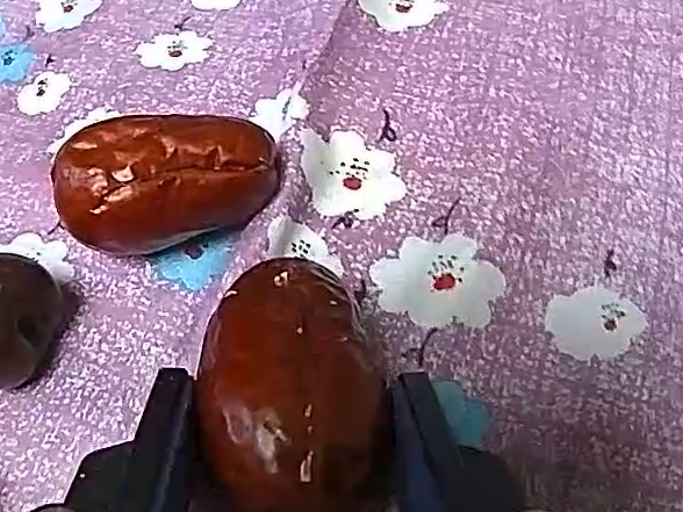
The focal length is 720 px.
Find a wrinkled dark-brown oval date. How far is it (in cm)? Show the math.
Pixel: (286, 391)
Edge pixels: (196, 413), (382, 381)
Span in pixels = √((382 − 196)² + (413 − 381)²) = 189 px
Real span ≈ 3.0 cm
Distance = focal length × real span / span in pixels = 720 × 3.0 / 189 = 11.4 cm
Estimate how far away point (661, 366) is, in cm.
12.5
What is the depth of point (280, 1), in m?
0.205
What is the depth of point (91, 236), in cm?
14.4
